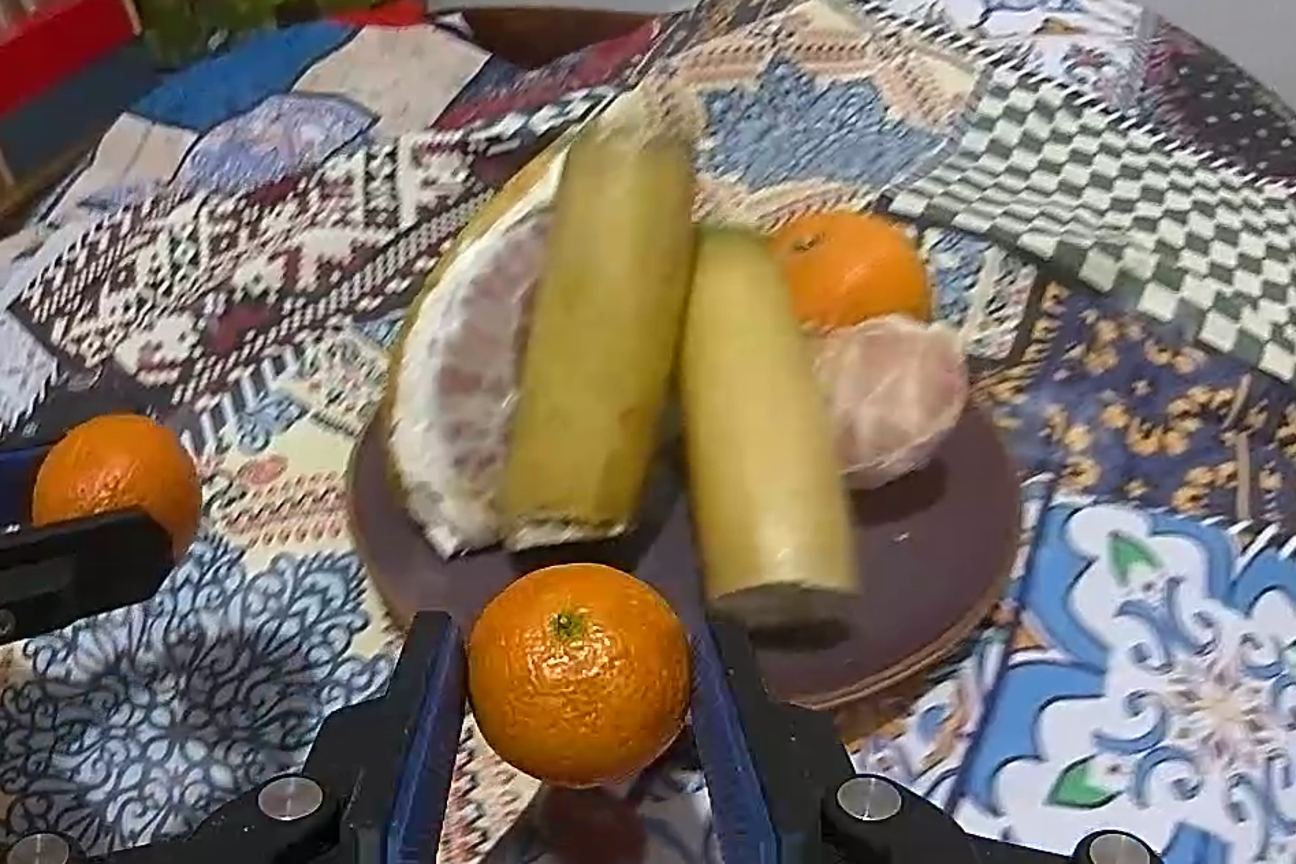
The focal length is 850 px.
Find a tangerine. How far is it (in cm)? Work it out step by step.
Pixel: (581, 655)
Edge pixels: (579, 563), (579, 786)
Span in pixels = 786 - 563 = 223 px
Real span ~ 3.2 cm
Distance from the camera = focal length * real span / span in pixels = 850 * 3.2 / 223 = 12.2 cm
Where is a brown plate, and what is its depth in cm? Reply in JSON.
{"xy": [938, 532], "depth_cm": 21.4}
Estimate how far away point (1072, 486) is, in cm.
23.1
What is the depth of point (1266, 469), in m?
0.213
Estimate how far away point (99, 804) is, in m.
0.179
